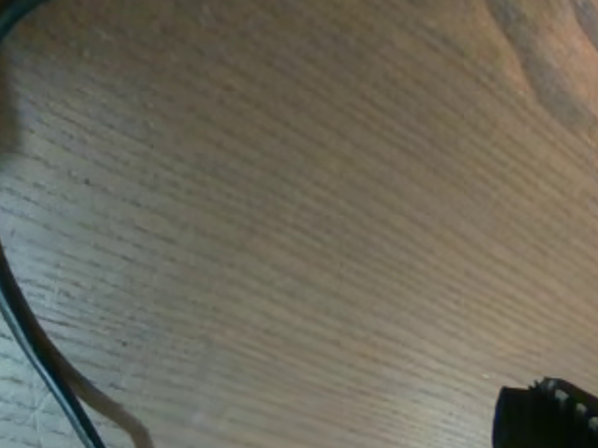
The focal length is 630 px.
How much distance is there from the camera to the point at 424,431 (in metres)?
0.244

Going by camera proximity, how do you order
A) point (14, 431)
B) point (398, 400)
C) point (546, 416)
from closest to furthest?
point (546, 416) < point (14, 431) < point (398, 400)

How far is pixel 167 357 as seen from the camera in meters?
0.175

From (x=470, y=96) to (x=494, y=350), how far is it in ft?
0.338

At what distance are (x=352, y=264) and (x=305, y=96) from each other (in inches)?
2.20

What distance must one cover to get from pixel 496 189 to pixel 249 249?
0.076 m

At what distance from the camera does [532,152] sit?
0.189m

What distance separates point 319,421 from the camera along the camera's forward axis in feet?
0.709

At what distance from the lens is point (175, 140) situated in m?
0.142

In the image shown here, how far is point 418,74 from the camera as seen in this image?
0.159 meters

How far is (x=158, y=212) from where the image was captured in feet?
0.490

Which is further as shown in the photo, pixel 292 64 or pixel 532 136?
pixel 532 136

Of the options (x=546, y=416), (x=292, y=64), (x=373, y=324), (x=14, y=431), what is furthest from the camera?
(x=373, y=324)

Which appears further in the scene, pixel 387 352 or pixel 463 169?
pixel 387 352

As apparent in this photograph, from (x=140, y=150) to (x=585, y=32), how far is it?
12.0 cm

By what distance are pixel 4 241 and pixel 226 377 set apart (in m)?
0.079

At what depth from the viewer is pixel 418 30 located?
0.152 meters

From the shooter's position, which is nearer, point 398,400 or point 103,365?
point 103,365

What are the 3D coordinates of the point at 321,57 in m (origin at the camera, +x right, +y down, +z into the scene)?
(0.005, -0.038, 0.145)

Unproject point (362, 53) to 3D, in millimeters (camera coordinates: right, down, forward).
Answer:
(14, -40, 149)

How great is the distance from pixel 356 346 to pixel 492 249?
52mm

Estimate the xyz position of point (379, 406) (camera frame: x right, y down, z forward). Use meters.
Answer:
(0.027, 0.062, 0.225)

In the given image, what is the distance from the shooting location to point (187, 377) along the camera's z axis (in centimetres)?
18.2
